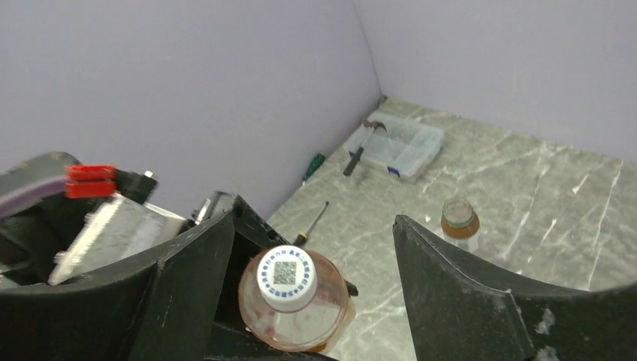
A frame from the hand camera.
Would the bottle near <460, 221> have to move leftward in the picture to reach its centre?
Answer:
yes
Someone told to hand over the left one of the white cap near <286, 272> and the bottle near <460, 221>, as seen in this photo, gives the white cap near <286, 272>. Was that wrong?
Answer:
no
